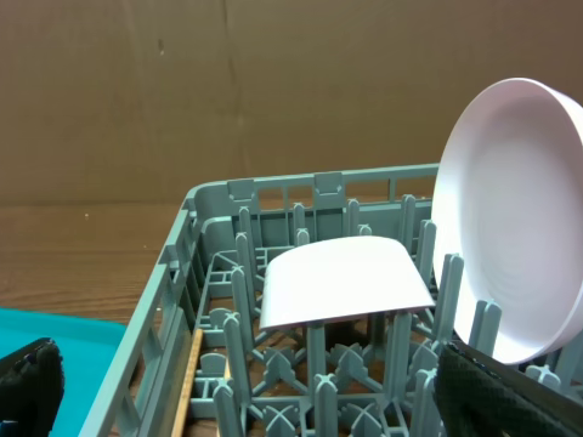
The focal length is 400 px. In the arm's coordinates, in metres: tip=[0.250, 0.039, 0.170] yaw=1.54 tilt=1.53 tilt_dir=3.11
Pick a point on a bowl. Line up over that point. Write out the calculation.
Bowl: pixel (341, 279)
Going straight down, the gripper lands: below the image
Error right in the image ≈ 0.049 m
Error up in the image ≈ 0.129 m
Image right, in the arm's axes = (cos(yaw), sin(yaw)) = (cos(1.54), sin(1.54)) = (0.031, 1.000)
Image up, in the arm's axes = (-sin(yaw), cos(yaw)) = (-1.000, 0.031)
Move = error right × image right + error up × image up = 0.049 × (0.031, 1.000) + 0.129 × (-1.000, 0.031) = (-0.127, 0.053) m
Target = tip + move = (0.250, 0.039) + (-0.127, 0.053) = (0.123, 0.092) m
Length of the move = √((-0.127)² + 0.053²) = 0.138 m
Lined up already (within 0.02 m)? 0.138 ≥ 0.02, so no
